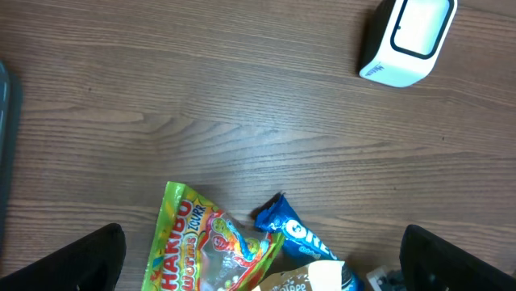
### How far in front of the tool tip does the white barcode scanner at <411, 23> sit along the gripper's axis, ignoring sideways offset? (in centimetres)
31.2 cm from the fingertips.

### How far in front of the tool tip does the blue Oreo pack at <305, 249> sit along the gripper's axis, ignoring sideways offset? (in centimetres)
18.2 cm from the fingertips.

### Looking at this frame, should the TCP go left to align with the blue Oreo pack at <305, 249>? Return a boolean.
False

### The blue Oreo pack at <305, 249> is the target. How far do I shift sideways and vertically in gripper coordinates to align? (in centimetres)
The alignment correction needed for the blue Oreo pack at <305, 249> in the gripper frame is 6.1 cm to the right and 20.4 cm down.

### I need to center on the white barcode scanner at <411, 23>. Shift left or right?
Right, judging by the image.

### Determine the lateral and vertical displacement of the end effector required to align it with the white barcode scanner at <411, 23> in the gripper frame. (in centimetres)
Move 20.2 cm to the right and 6.8 cm up.

